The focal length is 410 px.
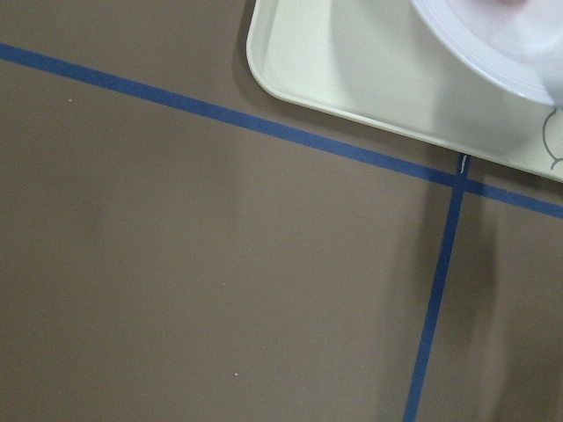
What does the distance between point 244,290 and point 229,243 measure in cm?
3.5

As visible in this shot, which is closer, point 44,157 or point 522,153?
point 44,157

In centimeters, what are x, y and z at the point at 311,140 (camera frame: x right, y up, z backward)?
(2.2, 5.4, -30.0)

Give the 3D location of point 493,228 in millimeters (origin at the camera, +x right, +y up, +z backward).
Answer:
(169, -12, -327)

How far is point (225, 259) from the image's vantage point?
0.938ft

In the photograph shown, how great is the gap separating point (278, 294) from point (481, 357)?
0.557ft

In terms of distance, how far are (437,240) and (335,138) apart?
0.112 meters

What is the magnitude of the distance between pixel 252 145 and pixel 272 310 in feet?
0.389

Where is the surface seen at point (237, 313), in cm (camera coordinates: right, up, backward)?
(-3.1, -7.0, -28.6)

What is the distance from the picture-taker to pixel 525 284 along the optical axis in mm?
330

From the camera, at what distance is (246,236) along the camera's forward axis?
0.289m

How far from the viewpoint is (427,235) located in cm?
31.5

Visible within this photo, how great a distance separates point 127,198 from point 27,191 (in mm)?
62

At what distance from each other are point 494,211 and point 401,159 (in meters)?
0.089

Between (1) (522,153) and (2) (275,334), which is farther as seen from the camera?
(1) (522,153)

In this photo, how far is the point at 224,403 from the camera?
0.282 metres

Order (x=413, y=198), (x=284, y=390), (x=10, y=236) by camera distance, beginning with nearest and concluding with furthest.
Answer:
(x=10, y=236)
(x=284, y=390)
(x=413, y=198)

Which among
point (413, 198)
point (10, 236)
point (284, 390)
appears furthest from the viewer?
point (413, 198)

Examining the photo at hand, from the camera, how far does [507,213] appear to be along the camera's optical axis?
329 mm

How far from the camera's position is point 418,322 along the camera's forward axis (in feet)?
1.016

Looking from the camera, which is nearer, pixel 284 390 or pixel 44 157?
pixel 44 157

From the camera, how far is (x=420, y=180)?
0.316 m

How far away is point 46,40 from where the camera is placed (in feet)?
0.882
